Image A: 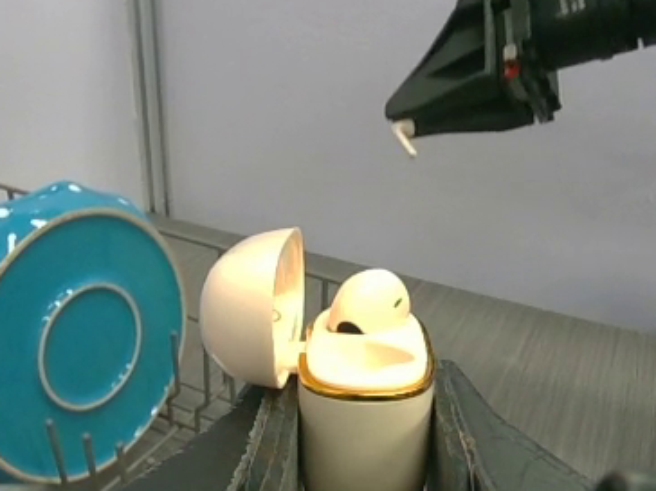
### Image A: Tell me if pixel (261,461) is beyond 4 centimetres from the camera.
Yes

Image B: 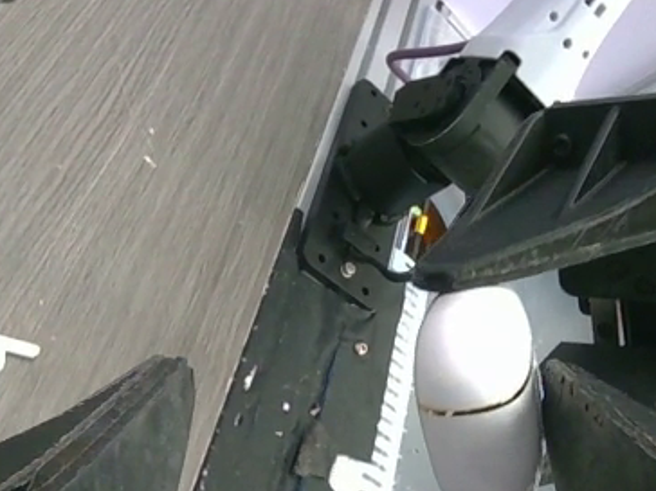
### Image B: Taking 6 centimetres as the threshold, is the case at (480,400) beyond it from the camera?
Yes

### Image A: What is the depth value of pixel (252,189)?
Looks like 97.6 centimetres.

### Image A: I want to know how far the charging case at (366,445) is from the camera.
The camera is 11.0 centimetres from the charging case at (366,445).

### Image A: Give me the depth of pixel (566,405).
I'd say 62.0 centimetres.

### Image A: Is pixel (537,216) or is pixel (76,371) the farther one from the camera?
Pixel (537,216), it's more distant.

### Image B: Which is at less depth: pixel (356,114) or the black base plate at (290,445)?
Should be the black base plate at (290,445).

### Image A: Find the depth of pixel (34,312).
The depth is 40.5 centimetres.

